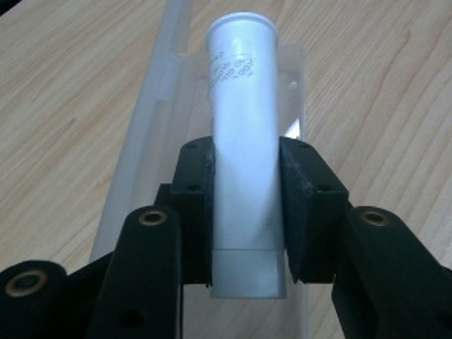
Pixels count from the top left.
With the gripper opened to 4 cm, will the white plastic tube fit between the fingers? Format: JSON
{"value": true}
